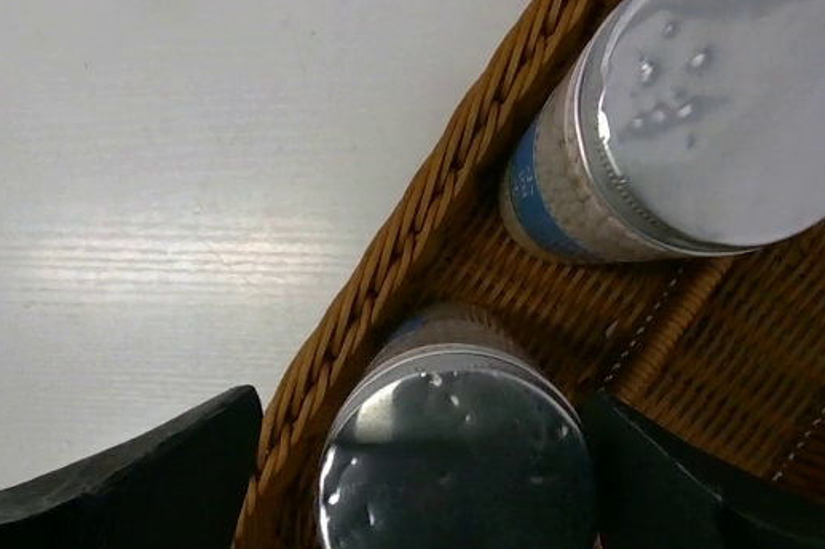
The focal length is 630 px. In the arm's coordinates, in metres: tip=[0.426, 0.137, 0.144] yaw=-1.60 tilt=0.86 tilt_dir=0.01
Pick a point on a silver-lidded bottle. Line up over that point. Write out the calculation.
Silver-lidded bottle: pixel (452, 521)
Where the gripper would land: (418, 403)
Offset right in the picture: about 0.009 m
Offset up in the picture: about -0.017 m
Picture right, in the arm's axes = (cos(yaw), sin(yaw)) = (cos(-1.60), sin(-1.60)) = (-0.029, -1.000)
Picture up, in the arm's axes = (-sin(yaw), cos(yaw)) = (1.000, -0.029)
Move = offset right * picture right + offset up * picture up = 0.009 * (-0.029, -1.000) + (-0.017) * (1.000, -0.029) = (-0.017, -0.009) m
Goal = tip + move = (0.426, 0.137) + (-0.017, -0.009) = (0.409, 0.128) m
Distance to move = sqrt((-0.017)^2 + (-0.009)^2) = 0.019 m
Already lined up (within 0.02 m)? 0.019 < 0.02, so yes
